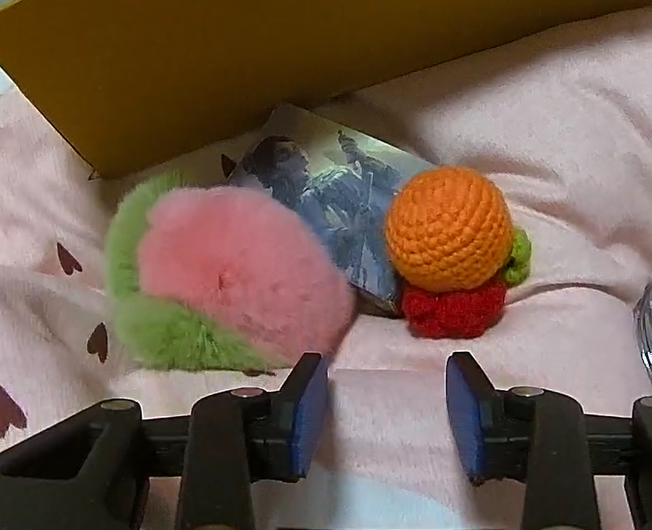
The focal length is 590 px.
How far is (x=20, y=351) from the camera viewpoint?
0.461 ft

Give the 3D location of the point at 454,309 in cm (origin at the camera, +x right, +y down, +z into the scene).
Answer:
(4.1, 1.5, 18.7)

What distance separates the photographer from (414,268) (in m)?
0.184

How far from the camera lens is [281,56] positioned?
21.5 centimetres

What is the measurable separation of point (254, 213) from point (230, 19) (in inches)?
2.63

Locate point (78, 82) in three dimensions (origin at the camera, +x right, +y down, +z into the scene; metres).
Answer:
(-0.088, -0.062, 0.188)

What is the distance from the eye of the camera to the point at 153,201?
0.206 m

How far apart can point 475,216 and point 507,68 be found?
0.309ft

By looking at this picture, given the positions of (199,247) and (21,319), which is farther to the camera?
(199,247)

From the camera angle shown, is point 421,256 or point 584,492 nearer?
point 584,492

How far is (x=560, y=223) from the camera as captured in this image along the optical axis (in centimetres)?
20.9

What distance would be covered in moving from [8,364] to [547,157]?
0.194 m

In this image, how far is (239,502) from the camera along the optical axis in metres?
0.071

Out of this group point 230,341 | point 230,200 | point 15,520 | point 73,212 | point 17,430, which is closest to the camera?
point 15,520

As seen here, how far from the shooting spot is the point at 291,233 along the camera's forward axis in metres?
0.201

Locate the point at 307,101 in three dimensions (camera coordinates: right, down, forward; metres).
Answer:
(-0.009, -0.069, 0.247)

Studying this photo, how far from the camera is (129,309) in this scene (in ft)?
0.622

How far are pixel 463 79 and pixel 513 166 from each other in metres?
0.050

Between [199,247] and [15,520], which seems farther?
[199,247]

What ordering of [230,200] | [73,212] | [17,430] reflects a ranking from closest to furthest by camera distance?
[17,430] < [230,200] < [73,212]

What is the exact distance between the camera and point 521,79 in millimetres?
229

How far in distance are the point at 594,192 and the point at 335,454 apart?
0.444 ft
